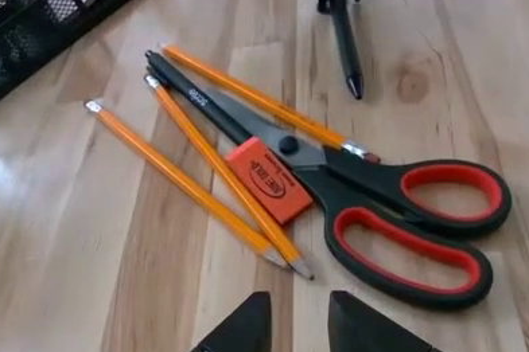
<question>Across, is the orange eraser near (x=269, y=180) bigger than 0.05 m?</question>
<answer>Nope</answer>
<question>Before I go further, how long is the orange eraser near (x=269, y=180) in m?</question>
<answer>0.047 m</answer>
<question>Tell me the distance from the viewpoint to the scissors near (x=360, y=188). Use m.</question>
<answer>0.207 m</answer>
